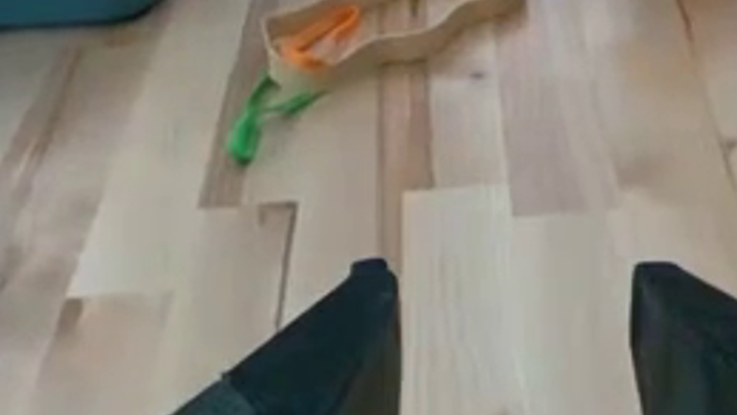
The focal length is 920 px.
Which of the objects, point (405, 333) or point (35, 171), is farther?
point (35, 171)

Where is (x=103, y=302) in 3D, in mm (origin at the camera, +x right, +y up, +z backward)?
(-100, -36, -364)

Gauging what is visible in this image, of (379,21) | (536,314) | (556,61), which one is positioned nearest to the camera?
(536,314)

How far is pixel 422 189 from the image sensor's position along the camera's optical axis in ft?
1.251

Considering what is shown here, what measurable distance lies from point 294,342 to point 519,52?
1.219ft

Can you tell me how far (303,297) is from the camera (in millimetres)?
350

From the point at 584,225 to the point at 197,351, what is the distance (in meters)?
0.151

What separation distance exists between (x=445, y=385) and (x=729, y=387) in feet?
0.787

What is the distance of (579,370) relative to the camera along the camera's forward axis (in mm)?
307

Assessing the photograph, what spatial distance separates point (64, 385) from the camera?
1.114ft

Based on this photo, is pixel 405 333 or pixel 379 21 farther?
pixel 379 21

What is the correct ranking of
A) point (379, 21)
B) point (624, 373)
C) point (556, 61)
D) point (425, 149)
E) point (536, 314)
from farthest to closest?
point (379, 21)
point (556, 61)
point (425, 149)
point (536, 314)
point (624, 373)

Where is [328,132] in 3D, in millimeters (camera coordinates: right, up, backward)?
(-17, 34, -416)

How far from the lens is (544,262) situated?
0.342 m

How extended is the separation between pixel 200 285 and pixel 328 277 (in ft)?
0.163

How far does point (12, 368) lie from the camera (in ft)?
1.144

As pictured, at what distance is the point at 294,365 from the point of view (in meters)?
0.079

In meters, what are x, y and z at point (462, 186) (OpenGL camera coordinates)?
(0.039, 0.009, -0.377)

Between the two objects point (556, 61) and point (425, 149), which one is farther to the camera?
point (556, 61)

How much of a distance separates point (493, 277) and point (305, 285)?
7.1 centimetres

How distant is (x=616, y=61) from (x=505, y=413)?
19.3 centimetres

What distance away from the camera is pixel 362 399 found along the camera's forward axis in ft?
0.264

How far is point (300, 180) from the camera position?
15.58 inches
